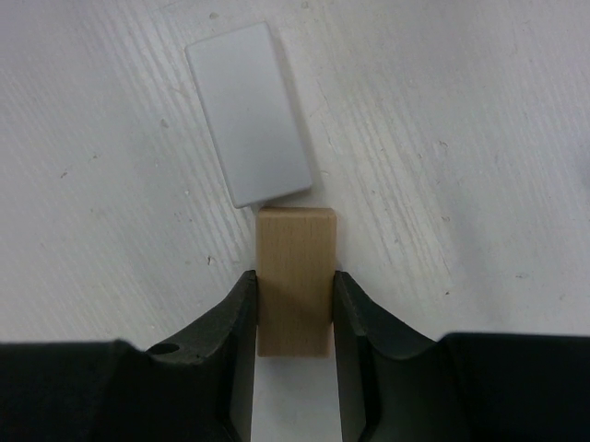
can you tell me if the white block at <234, 64> is down or up from the small brown notched wooden block at <296, 238> in the picture? Answer: up
Is the white block at <234, 64> too wide to fit in a gripper that opens to 1 cm? Answer yes or no. Answer: Yes.
